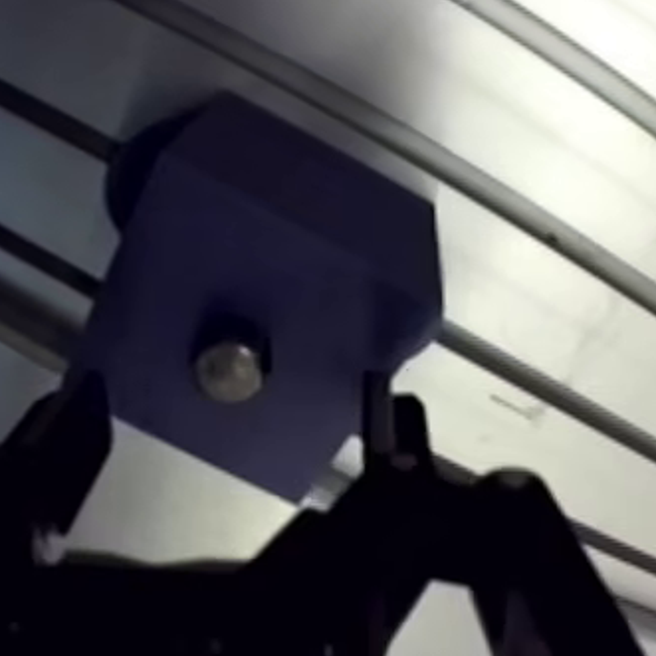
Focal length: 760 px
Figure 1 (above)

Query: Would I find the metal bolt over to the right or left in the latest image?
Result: left
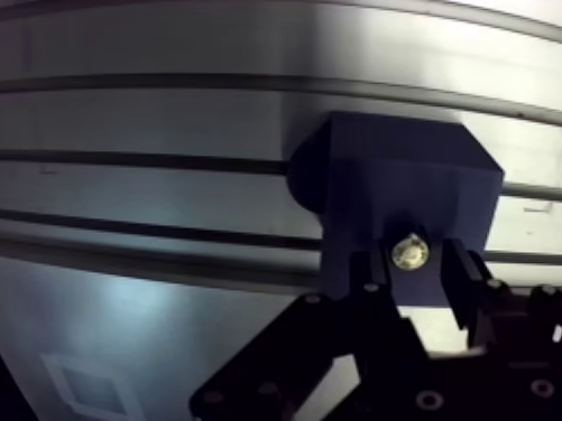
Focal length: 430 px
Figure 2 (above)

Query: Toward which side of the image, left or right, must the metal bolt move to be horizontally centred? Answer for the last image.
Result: left
